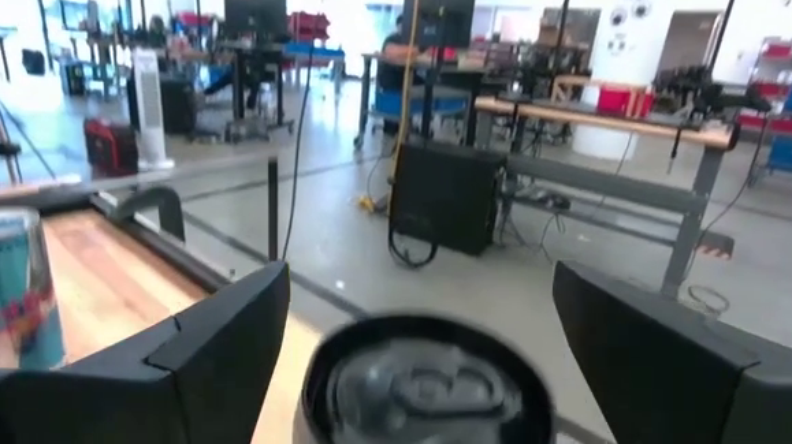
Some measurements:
The can is to the right of the end effector, true? Yes or no?
Answer: No.
how far ahead of the gripper tips is the can along its axis
Reply in plain English.
Answer: Along the tool axis, the can sits beyond the tool tip by 16.3 cm.
